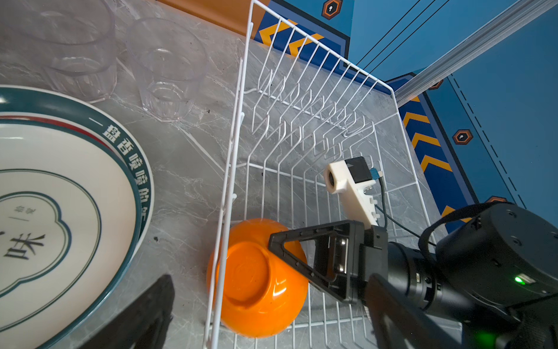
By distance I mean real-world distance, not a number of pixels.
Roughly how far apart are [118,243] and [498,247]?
0.301 metres

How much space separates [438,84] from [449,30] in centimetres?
16.2

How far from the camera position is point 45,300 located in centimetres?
14.8

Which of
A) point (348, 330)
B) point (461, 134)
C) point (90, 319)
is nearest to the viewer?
point (90, 319)

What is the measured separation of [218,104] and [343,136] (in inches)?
11.99

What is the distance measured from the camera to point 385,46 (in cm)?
56.8

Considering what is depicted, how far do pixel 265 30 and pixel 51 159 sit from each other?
17.78 inches

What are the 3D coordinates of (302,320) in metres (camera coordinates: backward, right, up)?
(-0.284, 0.032, -0.192)

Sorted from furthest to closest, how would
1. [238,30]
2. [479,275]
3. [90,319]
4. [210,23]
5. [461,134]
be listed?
1. [461,134]
2. [238,30]
3. [210,23]
4. [90,319]
5. [479,275]

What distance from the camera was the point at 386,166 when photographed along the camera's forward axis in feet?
1.788

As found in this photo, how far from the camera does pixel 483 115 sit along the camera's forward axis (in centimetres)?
58.7

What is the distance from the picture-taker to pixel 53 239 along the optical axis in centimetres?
16.2

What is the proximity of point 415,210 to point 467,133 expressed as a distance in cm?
29.6

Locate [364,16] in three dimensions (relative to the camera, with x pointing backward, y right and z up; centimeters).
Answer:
(-47.7, 20.2, 35.1)

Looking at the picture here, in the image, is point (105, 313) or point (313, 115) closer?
point (105, 313)

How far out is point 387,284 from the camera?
0.088m

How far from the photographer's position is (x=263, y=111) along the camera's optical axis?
38.3 cm

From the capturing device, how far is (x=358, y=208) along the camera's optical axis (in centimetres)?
21.7

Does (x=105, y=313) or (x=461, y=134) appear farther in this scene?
(x=461, y=134)

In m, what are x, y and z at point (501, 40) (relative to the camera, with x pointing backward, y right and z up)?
(-0.560, 0.604, 0.340)

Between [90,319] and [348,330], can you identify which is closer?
[90,319]

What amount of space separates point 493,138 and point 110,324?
0.833 m

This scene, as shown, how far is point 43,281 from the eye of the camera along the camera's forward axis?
0.151m
